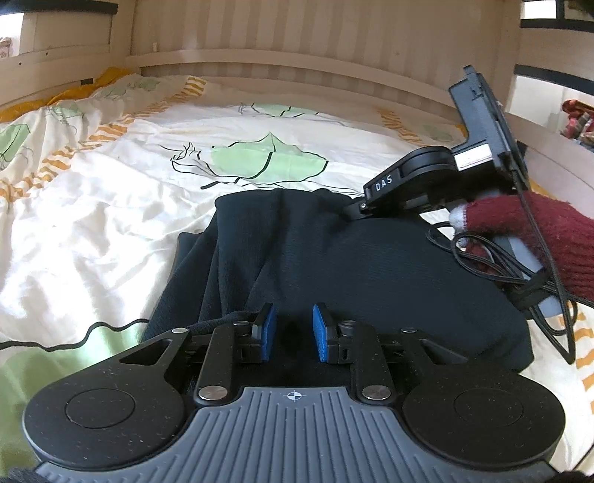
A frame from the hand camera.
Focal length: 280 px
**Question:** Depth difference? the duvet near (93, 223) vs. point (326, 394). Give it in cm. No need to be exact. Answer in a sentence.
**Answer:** Compared with point (326, 394), the duvet near (93, 223) is farther from the lens by 21 cm.

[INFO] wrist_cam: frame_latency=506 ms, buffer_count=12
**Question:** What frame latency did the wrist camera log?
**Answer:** The logged frame latency was 506 ms.

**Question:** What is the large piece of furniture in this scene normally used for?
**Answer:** Sleeping and resting

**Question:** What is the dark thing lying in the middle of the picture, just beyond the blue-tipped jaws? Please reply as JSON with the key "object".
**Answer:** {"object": "folded dark fabric, possibly a garment"}

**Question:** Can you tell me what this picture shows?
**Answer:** A robot gripper in the foreground faces a dark piece of folded fabric on a bed with leaf-patterned bedding, while another gripper device, held by someone in a dark red knitted sleeve, reaches in from the right.

